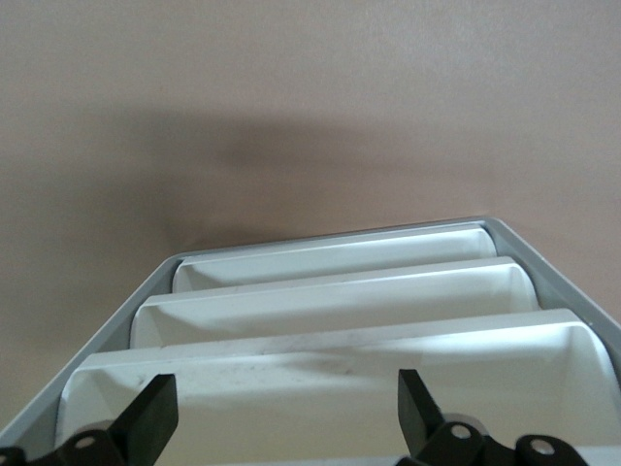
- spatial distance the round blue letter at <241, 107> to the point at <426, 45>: Round blue letter not visible
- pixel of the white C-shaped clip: No white C-shaped clip in this image
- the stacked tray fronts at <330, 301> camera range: 24.7 centimetres
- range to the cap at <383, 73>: Not in the image
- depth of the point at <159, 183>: 31.2 centimetres
